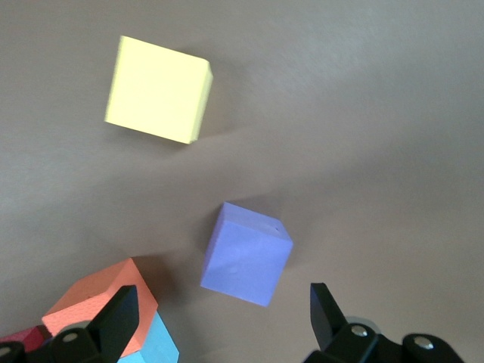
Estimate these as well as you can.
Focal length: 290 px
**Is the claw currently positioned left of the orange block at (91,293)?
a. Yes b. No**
b

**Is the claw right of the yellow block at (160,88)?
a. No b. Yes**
b

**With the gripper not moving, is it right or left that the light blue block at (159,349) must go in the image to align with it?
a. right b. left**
a

